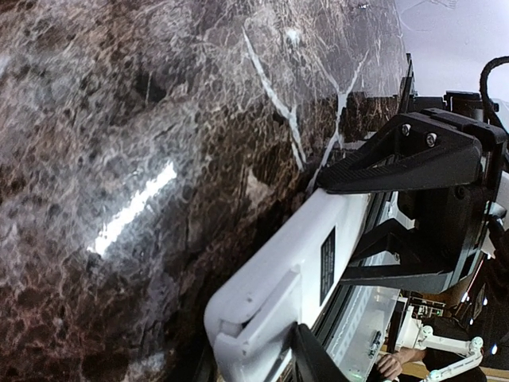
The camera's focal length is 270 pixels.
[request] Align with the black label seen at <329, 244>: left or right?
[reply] Right.
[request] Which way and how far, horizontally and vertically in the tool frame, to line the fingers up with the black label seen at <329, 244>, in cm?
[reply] Right 3 centimeters and up 2 centimeters.
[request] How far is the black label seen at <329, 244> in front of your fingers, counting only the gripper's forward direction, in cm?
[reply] 3 centimeters.
